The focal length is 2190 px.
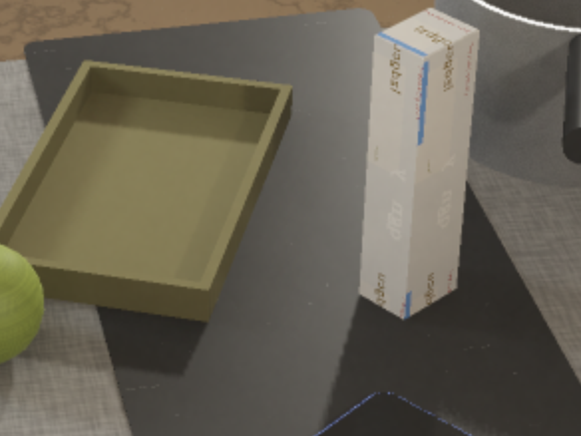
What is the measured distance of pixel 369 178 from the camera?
128.1 centimetres

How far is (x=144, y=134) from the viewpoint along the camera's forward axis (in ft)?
4.82

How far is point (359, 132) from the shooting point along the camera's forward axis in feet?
4.87

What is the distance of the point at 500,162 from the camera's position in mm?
1445

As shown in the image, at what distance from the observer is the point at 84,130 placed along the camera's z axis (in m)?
1.47

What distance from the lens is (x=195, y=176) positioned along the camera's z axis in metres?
1.43

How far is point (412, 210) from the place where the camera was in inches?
49.80

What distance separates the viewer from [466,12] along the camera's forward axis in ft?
4.63
